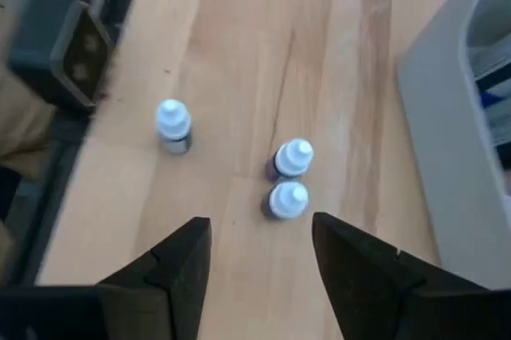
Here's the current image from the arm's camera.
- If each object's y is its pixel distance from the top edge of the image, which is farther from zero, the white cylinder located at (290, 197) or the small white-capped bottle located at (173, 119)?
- the white cylinder
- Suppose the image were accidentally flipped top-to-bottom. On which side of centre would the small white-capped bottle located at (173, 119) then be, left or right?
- left
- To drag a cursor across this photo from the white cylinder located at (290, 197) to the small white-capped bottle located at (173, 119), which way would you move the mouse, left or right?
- left
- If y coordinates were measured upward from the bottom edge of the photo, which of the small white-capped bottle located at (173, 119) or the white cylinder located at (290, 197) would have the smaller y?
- the white cylinder
